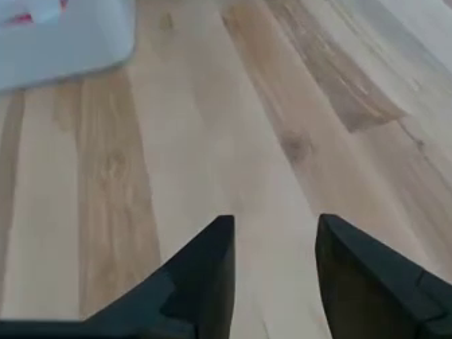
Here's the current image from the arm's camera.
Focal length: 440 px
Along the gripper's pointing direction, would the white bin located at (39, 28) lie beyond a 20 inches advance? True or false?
false
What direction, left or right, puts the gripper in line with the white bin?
left
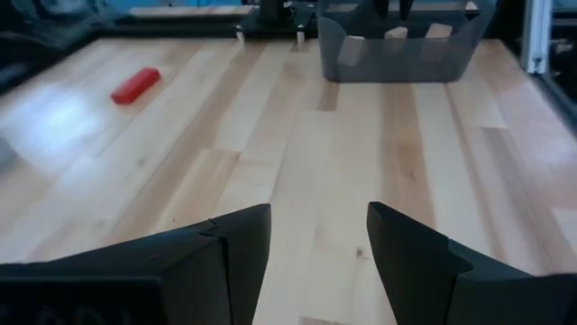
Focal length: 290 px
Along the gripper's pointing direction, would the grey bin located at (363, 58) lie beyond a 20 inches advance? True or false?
false
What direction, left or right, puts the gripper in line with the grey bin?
right
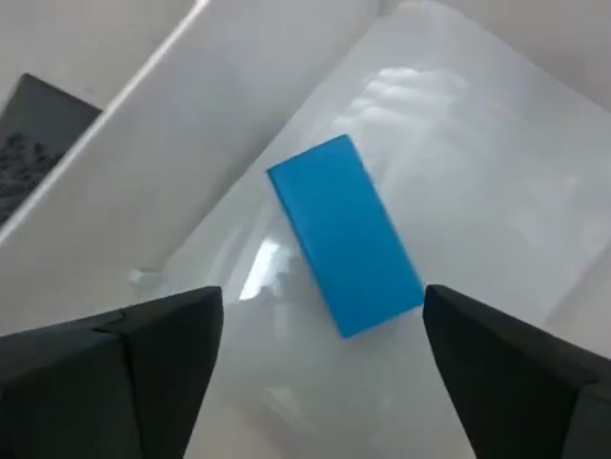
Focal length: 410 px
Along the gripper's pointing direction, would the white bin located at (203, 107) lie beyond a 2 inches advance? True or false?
false
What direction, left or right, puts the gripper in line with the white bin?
left
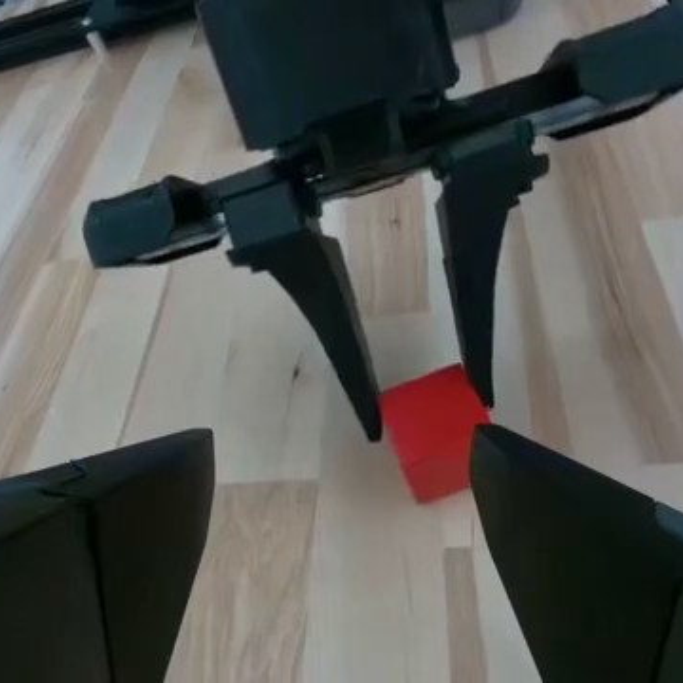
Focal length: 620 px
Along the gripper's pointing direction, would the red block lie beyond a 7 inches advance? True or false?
false
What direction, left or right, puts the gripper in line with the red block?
right
